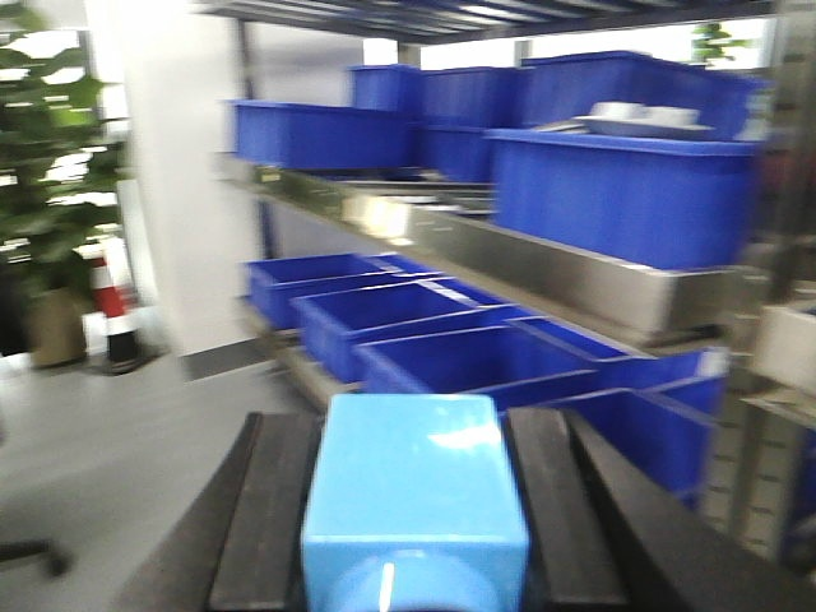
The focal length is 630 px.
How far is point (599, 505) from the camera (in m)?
0.090
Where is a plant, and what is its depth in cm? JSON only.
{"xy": [60, 143], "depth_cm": 236.0}
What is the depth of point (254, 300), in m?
2.160
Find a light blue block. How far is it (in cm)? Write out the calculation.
Pixel: (415, 525)
Opposite edges: (307, 502), (519, 502)
Size in the image = 519 - 307 = 212 px
Real size ≈ 2.9 cm
Depth = focal length * real size / size in the image = 630 * 2.9 / 212 = 8.6 cm
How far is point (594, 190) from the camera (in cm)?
84.3
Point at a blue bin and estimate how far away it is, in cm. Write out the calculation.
Pixel: (667, 204)
Opposite edges: (618, 257), (625, 138)
Size in the image = sqrt((625 - 618)^2 + (257 - 138)^2) = 119 px
Real size ≈ 15.2 cm
Depth = focal length * real size / size in the image = 630 * 15.2 / 119 = 80.5 cm
